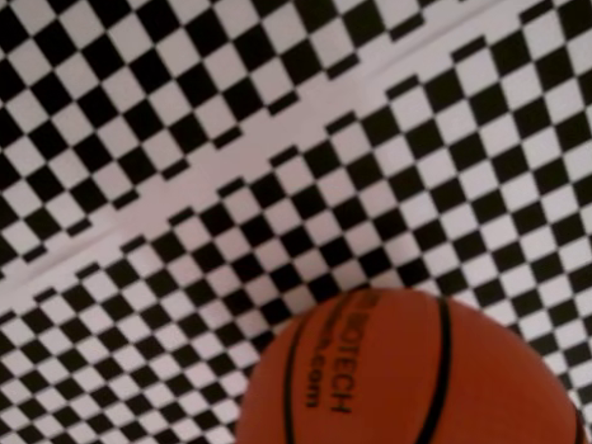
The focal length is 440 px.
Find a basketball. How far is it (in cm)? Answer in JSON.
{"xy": [413, 429], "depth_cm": 5.6}
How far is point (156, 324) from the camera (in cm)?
10.6
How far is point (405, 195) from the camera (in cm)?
9.2
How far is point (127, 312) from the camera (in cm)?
10.5
